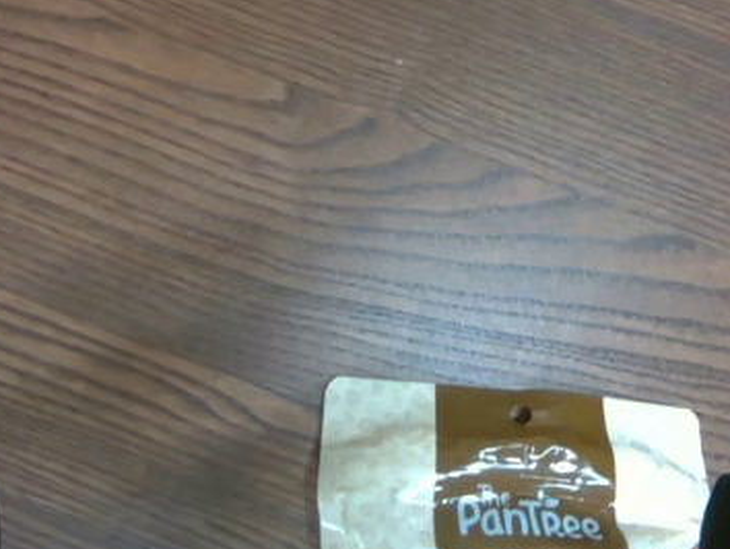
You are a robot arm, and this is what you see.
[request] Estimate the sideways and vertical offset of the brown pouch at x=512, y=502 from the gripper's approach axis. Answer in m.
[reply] You'd move 0.065 m to the right and 0.111 m down.
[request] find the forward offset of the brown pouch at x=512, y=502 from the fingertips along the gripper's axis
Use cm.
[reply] Roughly 11.3 cm ahead of the tips.
